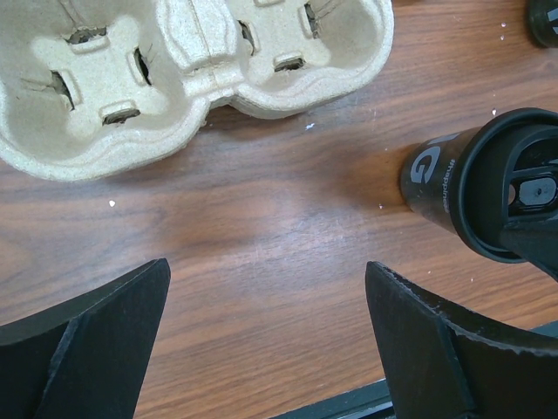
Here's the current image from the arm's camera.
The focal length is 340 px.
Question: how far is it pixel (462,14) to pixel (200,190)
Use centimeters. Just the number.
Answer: 25.9

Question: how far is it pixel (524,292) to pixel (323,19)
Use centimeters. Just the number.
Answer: 31.9

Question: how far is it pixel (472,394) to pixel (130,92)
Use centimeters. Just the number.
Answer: 20.9

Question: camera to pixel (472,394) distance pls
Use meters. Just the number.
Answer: 0.066

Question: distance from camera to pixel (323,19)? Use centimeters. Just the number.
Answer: 21.1

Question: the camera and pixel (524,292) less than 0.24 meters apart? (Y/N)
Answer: N

